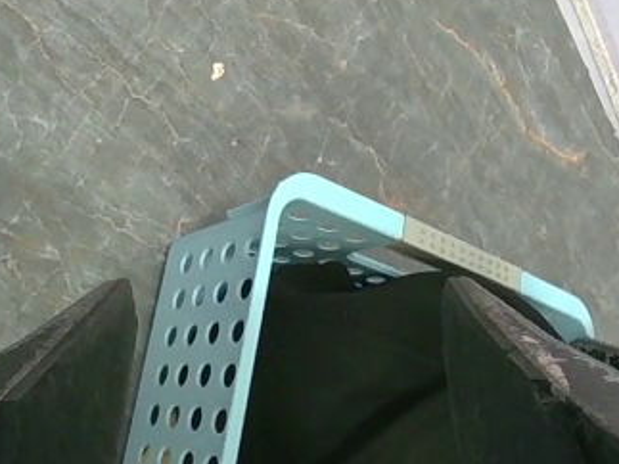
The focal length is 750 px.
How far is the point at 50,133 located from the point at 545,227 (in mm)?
345

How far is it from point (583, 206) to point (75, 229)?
392mm

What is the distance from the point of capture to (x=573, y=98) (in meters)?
0.564

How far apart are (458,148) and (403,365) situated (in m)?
0.233

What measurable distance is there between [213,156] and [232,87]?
0.123 ft

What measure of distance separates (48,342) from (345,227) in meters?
0.183

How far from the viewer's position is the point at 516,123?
509 millimetres

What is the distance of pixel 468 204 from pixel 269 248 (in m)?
0.240

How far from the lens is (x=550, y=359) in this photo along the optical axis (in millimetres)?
102

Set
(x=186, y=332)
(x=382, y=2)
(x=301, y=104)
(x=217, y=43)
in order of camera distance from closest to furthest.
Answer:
(x=186, y=332) → (x=217, y=43) → (x=301, y=104) → (x=382, y=2)

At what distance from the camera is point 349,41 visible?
41.2 cm

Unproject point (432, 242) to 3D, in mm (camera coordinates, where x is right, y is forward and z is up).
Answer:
(49, 302, -4)

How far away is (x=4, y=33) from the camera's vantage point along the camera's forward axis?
284 millimetres

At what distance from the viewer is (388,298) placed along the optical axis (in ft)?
0.924

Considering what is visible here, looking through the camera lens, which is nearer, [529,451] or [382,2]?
[529,451]

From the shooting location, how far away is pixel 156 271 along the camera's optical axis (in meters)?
0.314

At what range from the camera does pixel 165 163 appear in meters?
0.323

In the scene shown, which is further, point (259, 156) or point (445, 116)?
point (445, 116)

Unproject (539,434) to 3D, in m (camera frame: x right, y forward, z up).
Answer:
(0.027, 0.091, -0.024)

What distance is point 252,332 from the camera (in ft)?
0.785

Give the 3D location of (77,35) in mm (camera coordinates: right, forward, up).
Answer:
(-96, 304, 81)

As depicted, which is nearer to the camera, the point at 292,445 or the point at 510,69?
the point at 292,445

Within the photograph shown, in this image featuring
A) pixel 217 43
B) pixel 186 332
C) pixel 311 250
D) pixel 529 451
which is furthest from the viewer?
pixel 217 43
